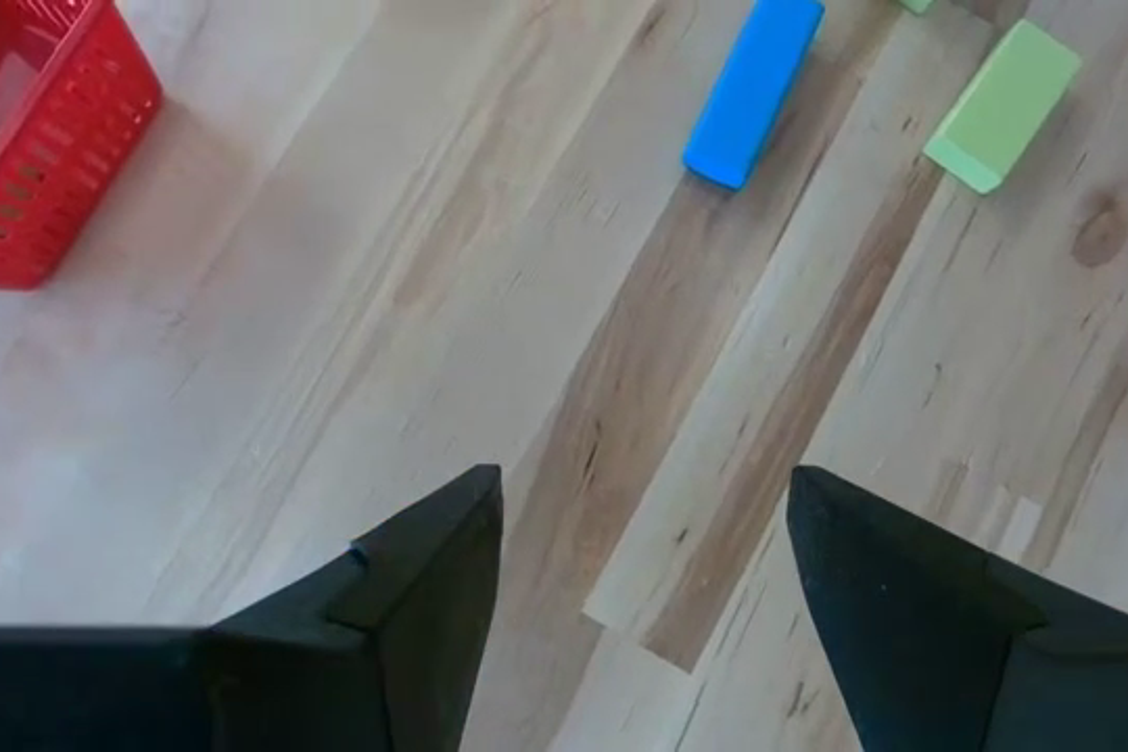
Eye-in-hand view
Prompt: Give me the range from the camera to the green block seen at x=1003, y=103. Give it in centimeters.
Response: It's 25.3 cm away.

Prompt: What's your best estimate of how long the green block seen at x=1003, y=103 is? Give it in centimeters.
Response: I make the green block seen at x=1003, y=103 about 6.4 cm.

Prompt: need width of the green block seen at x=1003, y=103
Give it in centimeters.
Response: I'd estimate 3.0 cm.

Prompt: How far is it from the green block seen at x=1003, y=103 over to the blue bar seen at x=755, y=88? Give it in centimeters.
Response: 9.6 cm

